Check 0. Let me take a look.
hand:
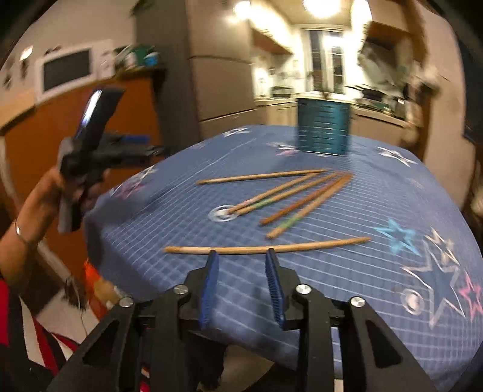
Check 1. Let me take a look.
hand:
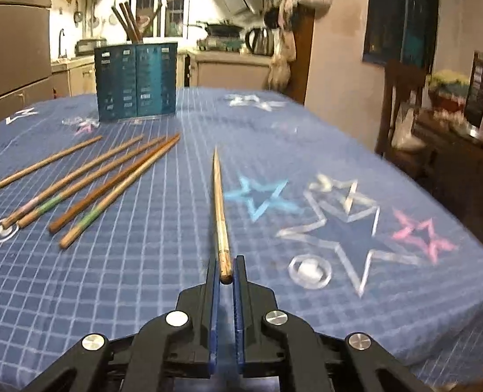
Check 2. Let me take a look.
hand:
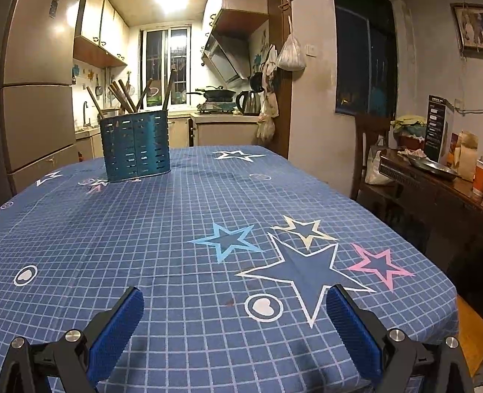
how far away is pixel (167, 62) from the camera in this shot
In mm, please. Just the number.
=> 2967
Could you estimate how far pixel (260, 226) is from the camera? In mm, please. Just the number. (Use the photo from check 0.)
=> 224
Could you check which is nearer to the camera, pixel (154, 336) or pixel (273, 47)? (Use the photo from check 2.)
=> pixel (154, 336)
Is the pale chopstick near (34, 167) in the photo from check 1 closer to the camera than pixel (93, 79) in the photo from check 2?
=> Yes
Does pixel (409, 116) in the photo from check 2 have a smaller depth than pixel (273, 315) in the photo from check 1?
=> No
